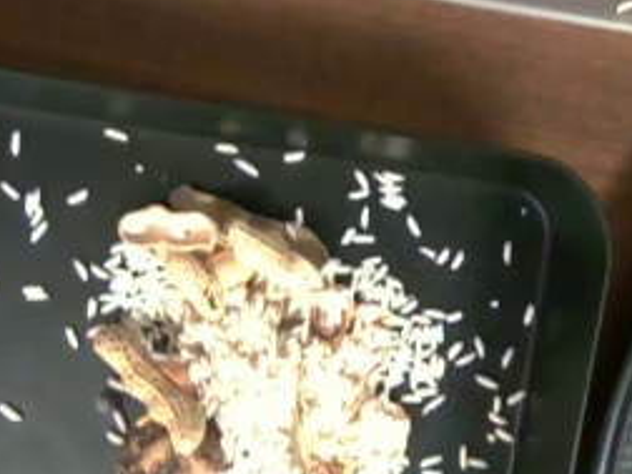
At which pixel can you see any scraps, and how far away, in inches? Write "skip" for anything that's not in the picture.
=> (264, 382), 9.5 inches
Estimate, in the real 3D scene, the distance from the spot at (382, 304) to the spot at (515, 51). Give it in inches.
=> Approx. 3.5 inches
